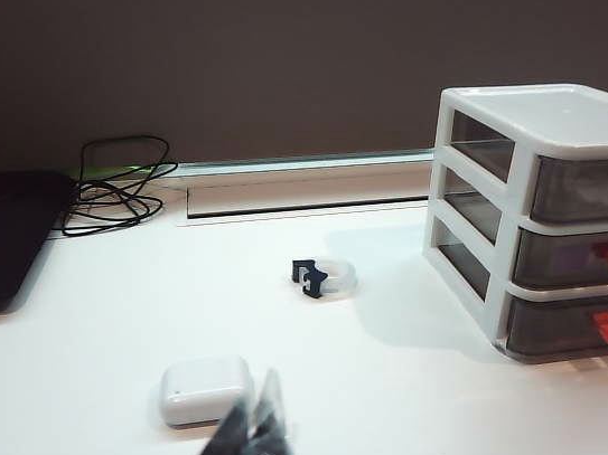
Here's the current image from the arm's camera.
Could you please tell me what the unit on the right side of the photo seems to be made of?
It seems to be made of plastic, with a white frame and see-through grey parts.
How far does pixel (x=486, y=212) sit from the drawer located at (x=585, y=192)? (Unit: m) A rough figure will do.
0.09
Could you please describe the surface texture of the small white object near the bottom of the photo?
It looks smooth and slightly glossy, with rounded edges.
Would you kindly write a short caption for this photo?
A white desktop with a small drawer unit, a roll of clear tape, a rounded white case and a tangled black cable.
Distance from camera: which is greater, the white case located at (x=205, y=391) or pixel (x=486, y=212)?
pixel (x=486, y=212)
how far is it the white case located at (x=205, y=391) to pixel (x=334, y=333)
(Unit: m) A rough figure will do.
0.12
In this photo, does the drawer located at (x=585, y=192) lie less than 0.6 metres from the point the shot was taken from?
yes
